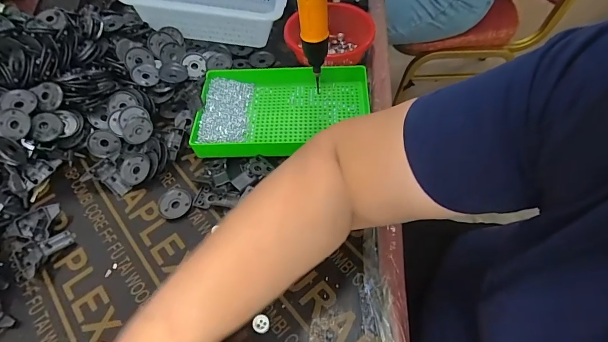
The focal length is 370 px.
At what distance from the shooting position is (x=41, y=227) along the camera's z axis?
1.506 feet

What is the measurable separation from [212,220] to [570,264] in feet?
1.206

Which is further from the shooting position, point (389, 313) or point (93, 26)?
point (93, 26)

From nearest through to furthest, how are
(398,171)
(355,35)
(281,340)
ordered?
1. (398,171)
2. (281,340)
3. (355,35)

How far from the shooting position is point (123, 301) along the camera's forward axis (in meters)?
0.413

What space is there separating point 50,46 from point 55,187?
19.6 centimetres

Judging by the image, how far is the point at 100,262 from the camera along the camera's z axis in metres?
0.441

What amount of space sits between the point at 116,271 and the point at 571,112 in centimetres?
46.3

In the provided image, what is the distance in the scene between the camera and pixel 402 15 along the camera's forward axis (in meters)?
0.977

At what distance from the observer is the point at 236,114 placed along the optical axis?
537mm

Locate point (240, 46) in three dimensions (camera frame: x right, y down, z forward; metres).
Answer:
(-0.111, -0.218, 0.637)

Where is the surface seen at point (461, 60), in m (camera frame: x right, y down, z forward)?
(0.480, -0.336, 1.111)

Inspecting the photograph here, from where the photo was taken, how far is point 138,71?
1.843 ft

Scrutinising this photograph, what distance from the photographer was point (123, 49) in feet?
1.840

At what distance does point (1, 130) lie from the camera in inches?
18.50

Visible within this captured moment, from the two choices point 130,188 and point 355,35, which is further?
point 355,35

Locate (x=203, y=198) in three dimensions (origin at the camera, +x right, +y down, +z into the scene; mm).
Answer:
(-132, 36, 479)

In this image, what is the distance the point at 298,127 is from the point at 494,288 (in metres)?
0.333

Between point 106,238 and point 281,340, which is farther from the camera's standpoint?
point 106,238

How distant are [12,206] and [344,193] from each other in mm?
433

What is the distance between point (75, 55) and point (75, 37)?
1.05 inches

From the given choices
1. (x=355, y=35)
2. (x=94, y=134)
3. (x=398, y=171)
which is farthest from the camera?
(x=355, y=35)

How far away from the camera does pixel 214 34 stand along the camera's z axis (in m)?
0.621
